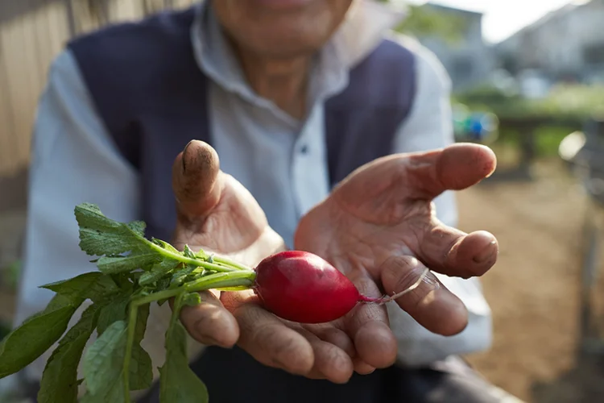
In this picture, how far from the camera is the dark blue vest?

91.1 centimeters

